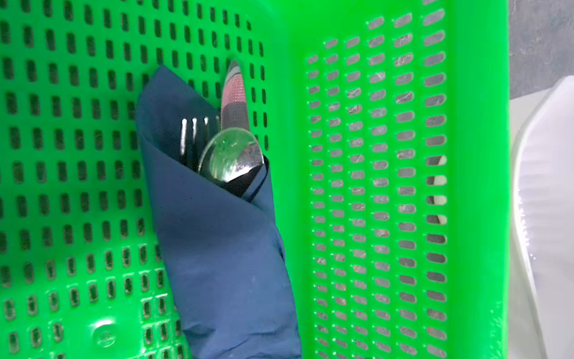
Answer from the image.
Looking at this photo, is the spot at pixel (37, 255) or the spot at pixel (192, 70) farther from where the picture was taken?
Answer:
The spot at pixel (192, 70)
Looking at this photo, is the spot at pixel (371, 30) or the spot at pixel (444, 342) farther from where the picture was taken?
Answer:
The spot at pixel (371, 30)
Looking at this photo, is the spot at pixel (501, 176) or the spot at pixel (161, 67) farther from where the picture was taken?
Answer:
The spot at pixel (161, 67)
